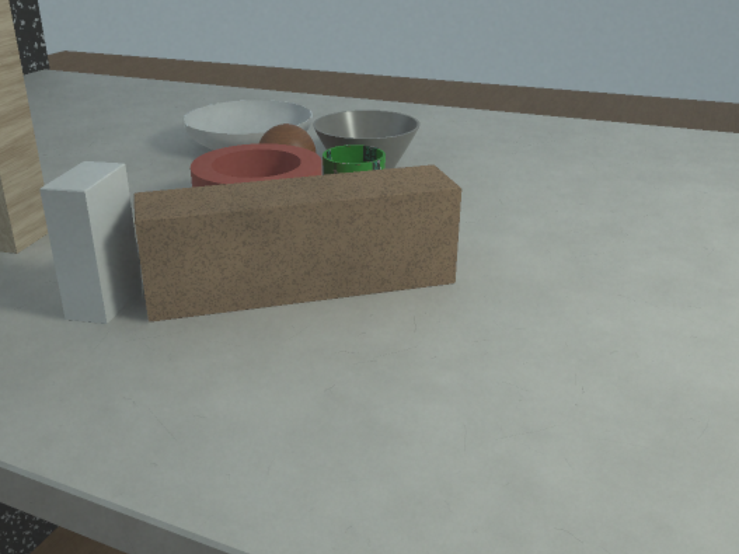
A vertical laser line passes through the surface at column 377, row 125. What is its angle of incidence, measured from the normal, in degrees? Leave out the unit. 62
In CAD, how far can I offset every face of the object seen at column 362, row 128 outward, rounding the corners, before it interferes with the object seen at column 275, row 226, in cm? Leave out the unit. 16.1
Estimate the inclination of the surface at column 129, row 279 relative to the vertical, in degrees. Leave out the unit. 0
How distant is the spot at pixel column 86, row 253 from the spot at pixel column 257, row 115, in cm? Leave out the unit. 45.4
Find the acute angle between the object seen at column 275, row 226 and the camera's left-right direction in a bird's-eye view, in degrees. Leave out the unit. 16
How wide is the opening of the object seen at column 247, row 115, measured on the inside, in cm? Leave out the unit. 13.8
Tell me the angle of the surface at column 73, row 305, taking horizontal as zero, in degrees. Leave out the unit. 90
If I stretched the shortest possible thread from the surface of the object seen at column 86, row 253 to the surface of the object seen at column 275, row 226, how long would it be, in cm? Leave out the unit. 0.3
